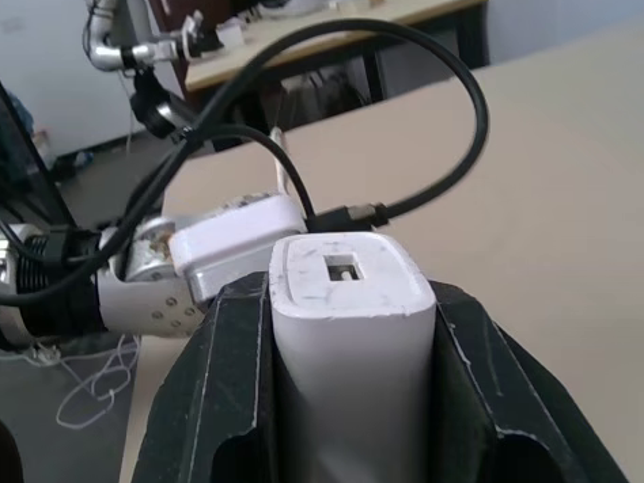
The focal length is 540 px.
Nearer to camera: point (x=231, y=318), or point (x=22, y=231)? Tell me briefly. Point (x=231, y=318) is closer.
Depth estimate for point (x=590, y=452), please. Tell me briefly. Depth: 6.1 centimeters.
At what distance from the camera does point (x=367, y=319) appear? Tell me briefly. That's 6.6 centimeters.
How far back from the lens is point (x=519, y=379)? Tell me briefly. Around 6.3 centimeters.
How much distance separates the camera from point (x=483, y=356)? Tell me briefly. Approximately 6.6 centimeters.
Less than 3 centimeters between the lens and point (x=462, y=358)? No.
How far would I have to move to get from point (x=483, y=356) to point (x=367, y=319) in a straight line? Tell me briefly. Just about 1.5 centimeters.
